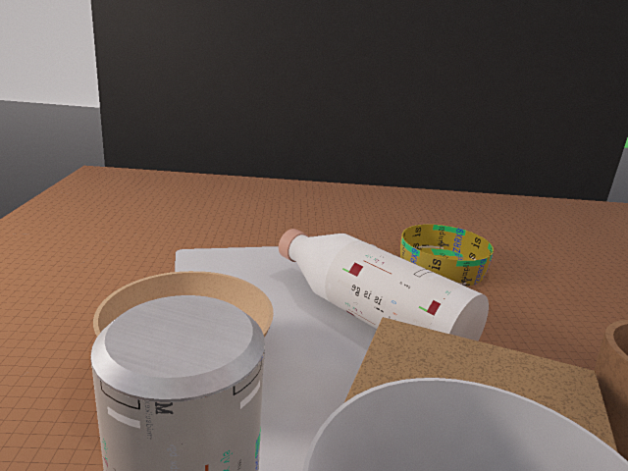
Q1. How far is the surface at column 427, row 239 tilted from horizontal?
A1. 82 deg

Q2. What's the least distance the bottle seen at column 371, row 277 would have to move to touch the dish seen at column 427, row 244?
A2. 6.6 centimeters

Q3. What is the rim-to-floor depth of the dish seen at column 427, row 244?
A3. 2.8 centimeters

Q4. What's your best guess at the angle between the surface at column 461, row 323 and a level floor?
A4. 90 deg

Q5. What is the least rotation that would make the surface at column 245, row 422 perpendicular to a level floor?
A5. 0 deg

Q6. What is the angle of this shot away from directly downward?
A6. 67 deg

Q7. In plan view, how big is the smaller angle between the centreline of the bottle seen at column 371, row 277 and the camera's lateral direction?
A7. 45 deg

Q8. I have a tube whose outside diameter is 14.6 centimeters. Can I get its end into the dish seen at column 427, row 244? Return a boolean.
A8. false

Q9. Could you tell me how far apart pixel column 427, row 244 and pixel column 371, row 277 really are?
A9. 20.8 centimeters

